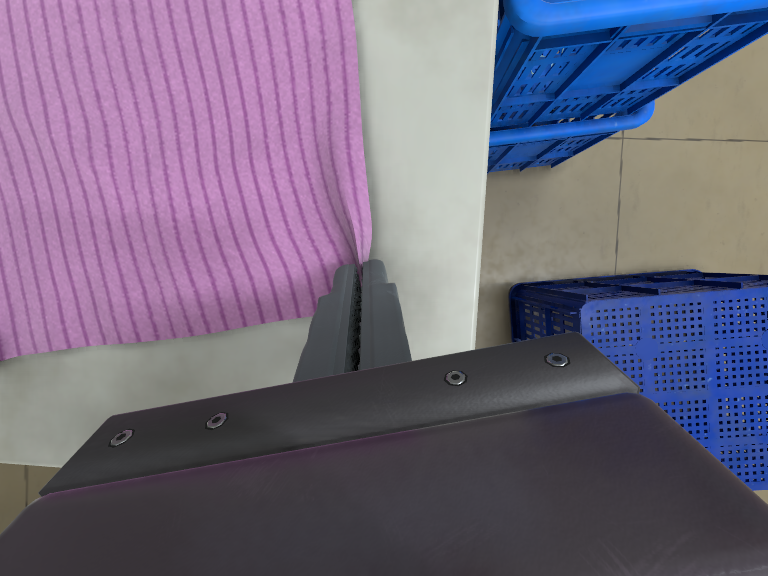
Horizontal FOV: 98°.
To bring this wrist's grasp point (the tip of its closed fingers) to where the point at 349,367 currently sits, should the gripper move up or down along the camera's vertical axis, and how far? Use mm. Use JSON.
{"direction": "down", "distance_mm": 28}

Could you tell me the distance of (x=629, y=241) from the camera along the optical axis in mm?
867

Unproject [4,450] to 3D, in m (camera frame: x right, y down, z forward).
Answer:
(-0.239, 0.103, 0.209)

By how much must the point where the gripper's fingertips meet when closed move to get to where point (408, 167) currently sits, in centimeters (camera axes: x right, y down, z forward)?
(2.6, -6.8, 1.1)

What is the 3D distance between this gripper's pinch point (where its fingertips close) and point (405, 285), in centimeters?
2.8

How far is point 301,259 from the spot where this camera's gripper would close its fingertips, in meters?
0.04

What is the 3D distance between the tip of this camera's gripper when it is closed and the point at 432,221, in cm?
5.5

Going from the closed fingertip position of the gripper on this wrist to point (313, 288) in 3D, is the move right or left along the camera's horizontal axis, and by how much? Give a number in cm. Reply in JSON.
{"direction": "left", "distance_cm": 3.1}

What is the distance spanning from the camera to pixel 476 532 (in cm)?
4.1

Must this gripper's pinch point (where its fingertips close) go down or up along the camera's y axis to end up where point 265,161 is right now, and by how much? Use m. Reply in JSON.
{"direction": "up", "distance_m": 0.071}

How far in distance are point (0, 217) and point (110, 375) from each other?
0.12m

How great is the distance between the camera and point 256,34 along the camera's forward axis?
0.639 feet

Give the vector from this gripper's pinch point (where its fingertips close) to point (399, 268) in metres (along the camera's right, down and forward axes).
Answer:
(0.021, -0.008, 0.013)

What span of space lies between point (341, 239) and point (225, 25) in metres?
0.14

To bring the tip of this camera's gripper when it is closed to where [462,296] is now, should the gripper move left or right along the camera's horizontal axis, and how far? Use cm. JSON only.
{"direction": "right", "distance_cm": 5.8}

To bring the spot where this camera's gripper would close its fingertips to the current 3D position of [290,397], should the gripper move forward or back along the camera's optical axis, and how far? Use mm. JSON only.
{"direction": "back", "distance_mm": 114}

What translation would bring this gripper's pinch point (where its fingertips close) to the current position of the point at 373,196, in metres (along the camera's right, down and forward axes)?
(0.005, -0.051, 0.012)

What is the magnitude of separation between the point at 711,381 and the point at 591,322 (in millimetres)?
235

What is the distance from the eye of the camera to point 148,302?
0.20 meters

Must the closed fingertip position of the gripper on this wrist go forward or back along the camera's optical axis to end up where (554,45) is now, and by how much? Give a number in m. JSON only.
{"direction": "forward", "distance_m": 0.170}
